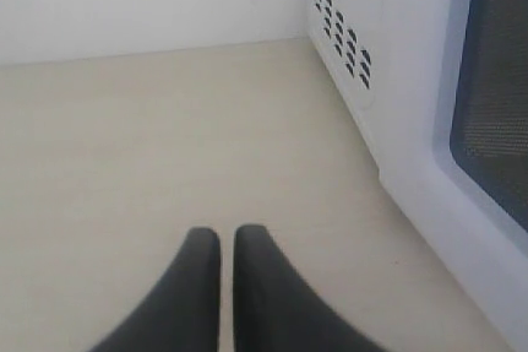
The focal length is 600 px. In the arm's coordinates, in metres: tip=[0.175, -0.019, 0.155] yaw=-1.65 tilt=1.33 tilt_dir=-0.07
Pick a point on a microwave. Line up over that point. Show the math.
Microwave: pixel (466, 11)
Going straight down, the gripper lands: below the picture
Offset right in the picture ≈ 0.118 m
Offset up in the picture ≈ 0.208 m
Picture right, in the arm's axes = (cos(yaw), sin(yaw)) = (cos(-1.65), sin(-1.65)) = (-0.079, -0.997)
Picture up, in the arm's axes = (-sin(yaw), cos(yaw)) = (0.997, -0.079)
Move = offset right * picture right + offset up * picture up = 0.118 * (-0.079, -0.997) + 0.208 * (0.997, -0.079) = (0.198, -0.134) m
Target = tip + move = (0.175, -0.019) + (0.198, -0.134) = (0.373, -0.153) m
Length of the move = sqrt(0.198^2 + (-0.134)^2) = 0.239 m
Already lined up (within 0.02 m)? 0.239 >= 0.02, so no
